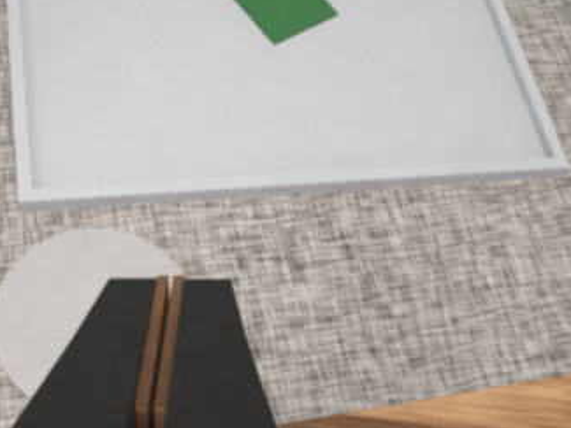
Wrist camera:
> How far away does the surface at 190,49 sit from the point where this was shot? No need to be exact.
The camera is 495 mm from the surface at 190,49.
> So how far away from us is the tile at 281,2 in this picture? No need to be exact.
The tile at 281,2 sits about 525 mm away.
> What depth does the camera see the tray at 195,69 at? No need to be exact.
489 mm, roughly.
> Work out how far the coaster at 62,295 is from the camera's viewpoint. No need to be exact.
404 mm.
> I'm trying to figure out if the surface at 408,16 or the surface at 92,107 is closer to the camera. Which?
The surface at 92,107 is closer.
